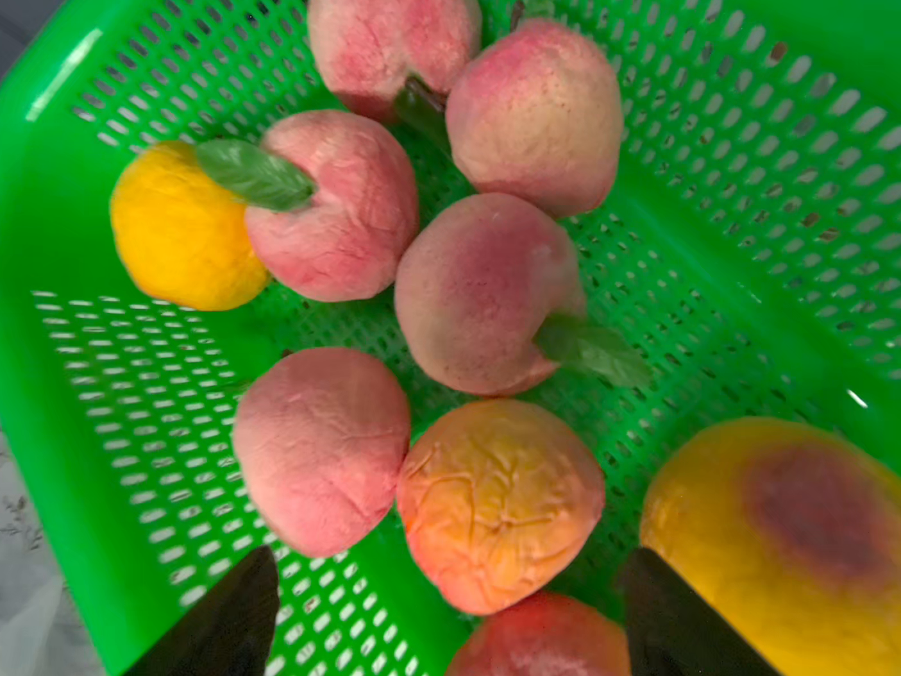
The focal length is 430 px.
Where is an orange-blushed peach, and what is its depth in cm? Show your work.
Pixel: (498, 503)
Endpoints: (417, 564), (574, 433)
Size in the image = √((574 - 417)² + (564 - 433)²) = 204 px
Physical size ≈ 6.1 cm
Distance = focal length × physical size / size in the image = 430 × 6.1 / 204 = 12.9 cm
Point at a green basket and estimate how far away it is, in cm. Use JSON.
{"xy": [857, 116], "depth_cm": 11.8}
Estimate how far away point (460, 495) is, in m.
0.129
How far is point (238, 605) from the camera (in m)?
0.079
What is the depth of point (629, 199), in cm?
19.6
